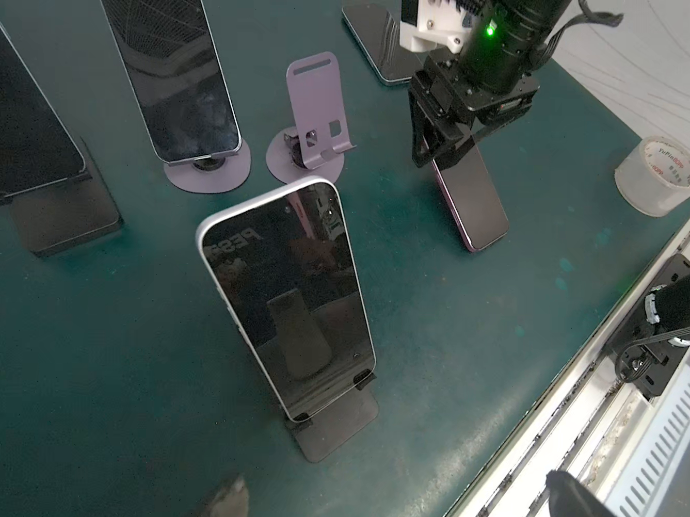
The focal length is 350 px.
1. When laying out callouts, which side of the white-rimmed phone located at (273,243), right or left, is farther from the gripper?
left
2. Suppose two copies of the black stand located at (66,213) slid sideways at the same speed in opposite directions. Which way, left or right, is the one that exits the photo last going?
right
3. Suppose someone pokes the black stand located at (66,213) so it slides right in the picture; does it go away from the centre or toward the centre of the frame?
toward the centre
